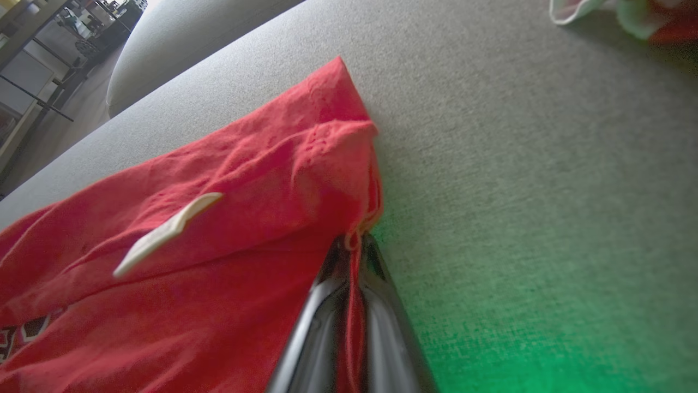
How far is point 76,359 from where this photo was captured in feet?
0.360

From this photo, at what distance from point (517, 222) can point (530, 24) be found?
0.303ft

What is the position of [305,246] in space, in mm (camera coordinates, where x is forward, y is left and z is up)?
(99, 16, -19)

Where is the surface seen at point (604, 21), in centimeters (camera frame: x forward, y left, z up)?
(10.0, -10.0, 6.8)

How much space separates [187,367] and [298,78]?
14.9 cm

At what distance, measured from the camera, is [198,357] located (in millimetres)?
93

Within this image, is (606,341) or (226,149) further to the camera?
(226,149)

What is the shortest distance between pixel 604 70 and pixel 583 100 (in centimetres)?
1.6

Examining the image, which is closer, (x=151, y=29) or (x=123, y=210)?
(x=123, y=210)

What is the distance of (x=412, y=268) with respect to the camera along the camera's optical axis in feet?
0.293

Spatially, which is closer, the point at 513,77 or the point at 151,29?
the point at 513,77

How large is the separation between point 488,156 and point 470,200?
0.059 ft

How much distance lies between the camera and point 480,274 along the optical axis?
81mm

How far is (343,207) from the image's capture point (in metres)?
0.092

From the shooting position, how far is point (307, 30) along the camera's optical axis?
0.188 meters

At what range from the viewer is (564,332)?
0.068 meters

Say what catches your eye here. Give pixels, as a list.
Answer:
- red hem (351, 246)

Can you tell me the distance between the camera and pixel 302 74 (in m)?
0.160
